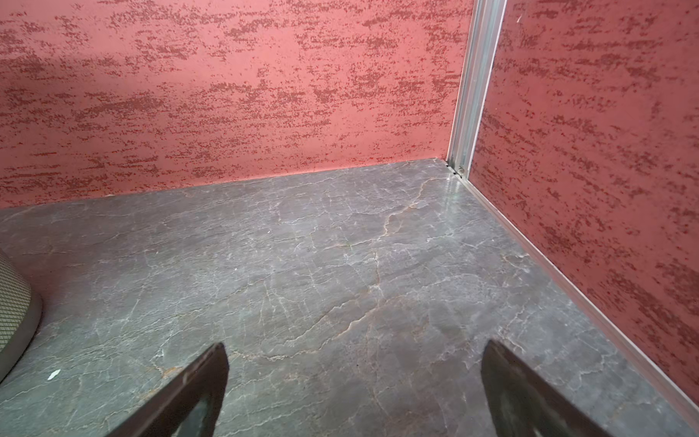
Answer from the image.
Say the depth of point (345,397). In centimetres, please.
19.2 cm

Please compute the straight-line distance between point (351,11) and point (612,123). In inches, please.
13.1 in

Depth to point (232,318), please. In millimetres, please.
245 mm

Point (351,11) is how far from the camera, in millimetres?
356 mm

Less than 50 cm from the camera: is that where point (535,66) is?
yep

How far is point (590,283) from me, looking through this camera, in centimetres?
29.4 cm

